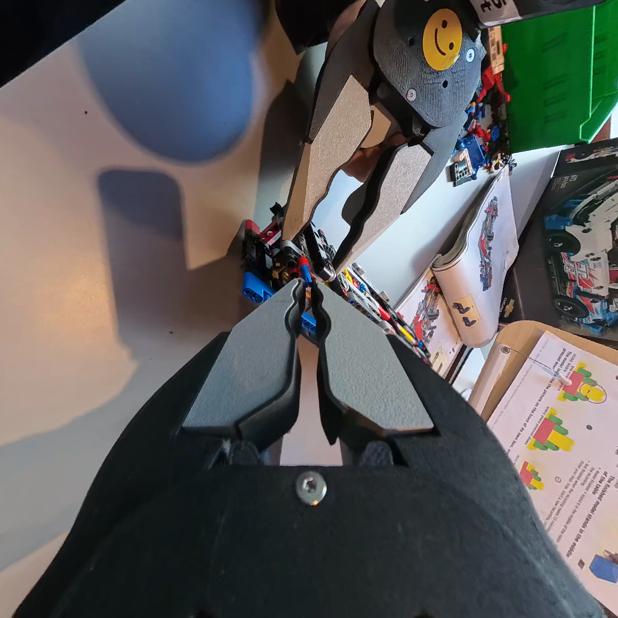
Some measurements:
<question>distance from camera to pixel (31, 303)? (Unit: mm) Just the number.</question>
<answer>158</answer>
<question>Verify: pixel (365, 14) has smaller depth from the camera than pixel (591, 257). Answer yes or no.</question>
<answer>yes</answer>
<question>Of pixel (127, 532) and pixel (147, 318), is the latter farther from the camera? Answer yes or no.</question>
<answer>yes</answer>
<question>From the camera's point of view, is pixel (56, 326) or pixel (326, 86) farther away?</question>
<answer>pixel (56, 326)</answer>
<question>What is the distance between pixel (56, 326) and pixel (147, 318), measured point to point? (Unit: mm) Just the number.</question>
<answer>50</answer>
